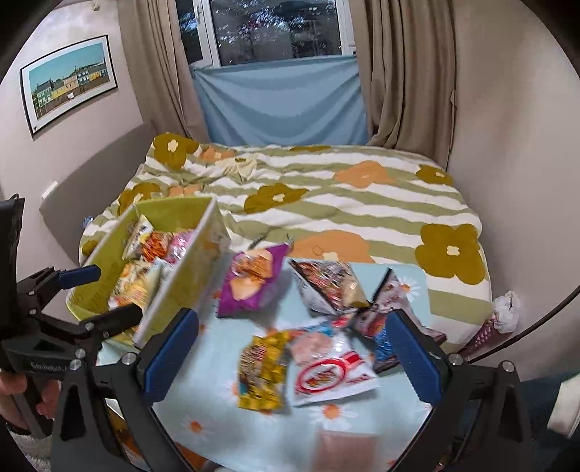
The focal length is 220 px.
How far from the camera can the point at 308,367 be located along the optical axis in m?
0.236

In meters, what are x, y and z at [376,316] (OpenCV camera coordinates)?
(0.109, 0.086, 0.257)

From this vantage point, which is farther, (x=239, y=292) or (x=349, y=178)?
(x=349, y=178)

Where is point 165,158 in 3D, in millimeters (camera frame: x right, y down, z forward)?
(-737, -526, 1090)

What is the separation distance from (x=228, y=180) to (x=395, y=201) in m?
0.792

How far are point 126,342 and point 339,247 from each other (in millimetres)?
609

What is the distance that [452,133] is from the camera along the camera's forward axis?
3.099 feet

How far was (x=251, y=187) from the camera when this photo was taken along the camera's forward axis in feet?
3.270

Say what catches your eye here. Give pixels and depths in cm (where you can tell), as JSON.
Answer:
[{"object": "purple chip bag", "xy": [253, 280], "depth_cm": 33.3}, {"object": "curtained window", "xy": [279, 29]}, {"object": "green box", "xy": [181, 280], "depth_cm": 30.1}, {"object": "red ring", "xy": [326, 374]}, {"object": "yellow bag", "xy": [262, 370], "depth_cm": 25.1}, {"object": "green-striped flowered blanket", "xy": [326, 196], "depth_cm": 84.2}]

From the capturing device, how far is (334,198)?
0.834 m

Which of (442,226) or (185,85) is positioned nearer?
(442,226)

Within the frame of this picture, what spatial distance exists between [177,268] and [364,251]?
21.34 inches

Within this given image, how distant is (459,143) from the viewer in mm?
896

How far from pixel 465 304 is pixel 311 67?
149.9cm

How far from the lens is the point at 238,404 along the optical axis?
25.5cm

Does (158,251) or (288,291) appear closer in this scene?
(288,291)

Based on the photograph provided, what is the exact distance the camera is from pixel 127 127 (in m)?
1.141

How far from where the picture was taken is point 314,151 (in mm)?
1123
